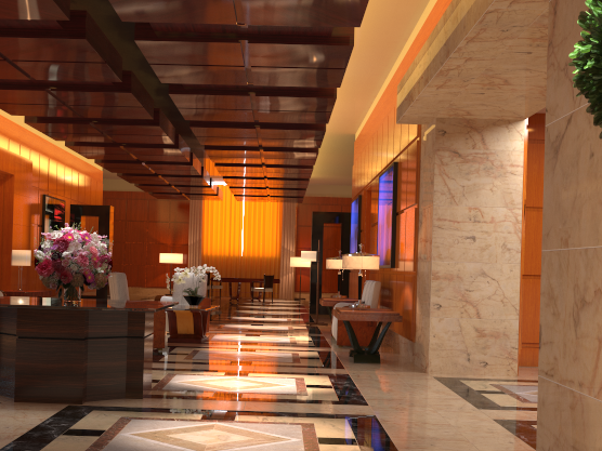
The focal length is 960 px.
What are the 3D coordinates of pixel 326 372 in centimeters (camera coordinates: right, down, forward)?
(27, 154, 1000)

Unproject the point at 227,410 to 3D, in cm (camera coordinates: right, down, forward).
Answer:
(-55, 138, 710)

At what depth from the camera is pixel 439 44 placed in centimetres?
801

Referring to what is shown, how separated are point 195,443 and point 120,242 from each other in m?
29.7

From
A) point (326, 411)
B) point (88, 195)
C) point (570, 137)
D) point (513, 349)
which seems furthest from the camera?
point (88, 195)

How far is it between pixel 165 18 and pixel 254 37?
3.81ft

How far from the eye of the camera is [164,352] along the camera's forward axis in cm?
1174

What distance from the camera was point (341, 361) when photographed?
36.9ft

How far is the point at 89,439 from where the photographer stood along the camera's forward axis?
225 inches

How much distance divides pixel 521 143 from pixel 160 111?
6.85m

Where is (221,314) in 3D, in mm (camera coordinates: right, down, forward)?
(-1815, 2025, 21753)

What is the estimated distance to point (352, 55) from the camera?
13980 mm

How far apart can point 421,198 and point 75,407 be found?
544cm

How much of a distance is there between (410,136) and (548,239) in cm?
751

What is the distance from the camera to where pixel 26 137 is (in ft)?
65.1

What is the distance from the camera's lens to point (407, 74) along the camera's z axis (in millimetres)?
10001

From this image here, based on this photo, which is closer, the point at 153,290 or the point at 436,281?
the point at 436,281

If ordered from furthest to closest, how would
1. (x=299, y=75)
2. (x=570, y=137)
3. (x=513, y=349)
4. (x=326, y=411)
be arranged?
1. (x=299, y=75)
2. (x=513, y=349)
3. (x=326, y=411)
4. (x=570, y=137)

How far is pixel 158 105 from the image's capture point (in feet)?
60.8

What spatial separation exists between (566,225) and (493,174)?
242 inches

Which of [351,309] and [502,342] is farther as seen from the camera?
[351,309]

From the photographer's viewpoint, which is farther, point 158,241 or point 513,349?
point 158,241

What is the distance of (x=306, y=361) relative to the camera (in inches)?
437
